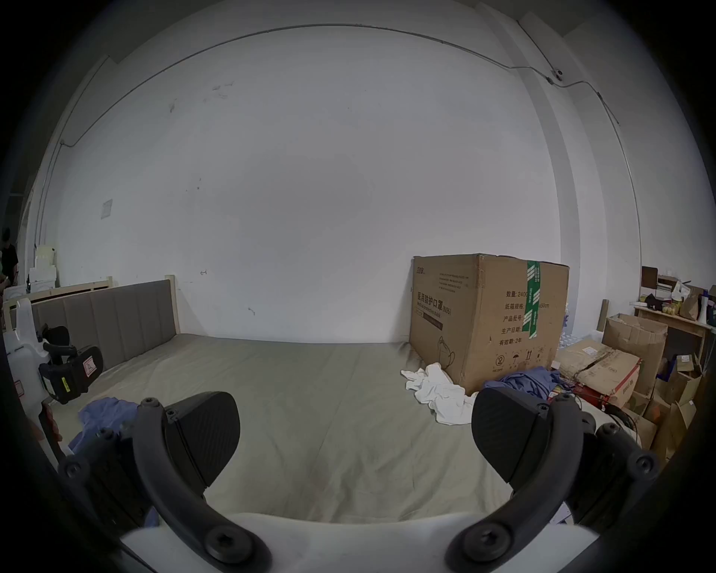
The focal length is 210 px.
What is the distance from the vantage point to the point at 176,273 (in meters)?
1.045

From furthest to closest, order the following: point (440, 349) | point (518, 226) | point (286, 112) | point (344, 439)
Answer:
point (518, 226)
point (286, 112)
point (440, 349)
point (344, 439)

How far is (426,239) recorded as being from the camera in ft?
3.774

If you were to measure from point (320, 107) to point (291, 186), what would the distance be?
58.5 centimetres

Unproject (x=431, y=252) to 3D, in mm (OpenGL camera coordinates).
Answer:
(419, 197, -1162)

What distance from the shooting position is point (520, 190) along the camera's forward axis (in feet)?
3.777

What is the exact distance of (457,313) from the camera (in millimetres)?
680

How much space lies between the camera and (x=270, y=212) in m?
1.067

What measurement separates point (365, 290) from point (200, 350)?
95.4cm

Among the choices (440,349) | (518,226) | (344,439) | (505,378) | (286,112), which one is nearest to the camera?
(344,439)

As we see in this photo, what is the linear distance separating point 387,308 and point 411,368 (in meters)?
0.396

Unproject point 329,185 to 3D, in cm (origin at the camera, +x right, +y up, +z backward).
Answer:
(-16.1, 55.9, -107.6)

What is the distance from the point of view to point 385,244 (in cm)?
113.8

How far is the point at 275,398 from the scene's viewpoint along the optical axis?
0.601 metres

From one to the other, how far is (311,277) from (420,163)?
0.926m

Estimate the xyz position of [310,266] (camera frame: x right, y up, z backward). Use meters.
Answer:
(-0.256, 0.109, -1.121)

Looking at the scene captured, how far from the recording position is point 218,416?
0.210 ft

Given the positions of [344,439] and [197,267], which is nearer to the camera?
[344,439]

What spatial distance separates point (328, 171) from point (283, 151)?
12.00 inches

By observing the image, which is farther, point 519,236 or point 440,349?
point 519,236

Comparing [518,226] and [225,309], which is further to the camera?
[518,226]

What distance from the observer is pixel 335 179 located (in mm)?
1074

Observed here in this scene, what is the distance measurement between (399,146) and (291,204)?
2.378 feet
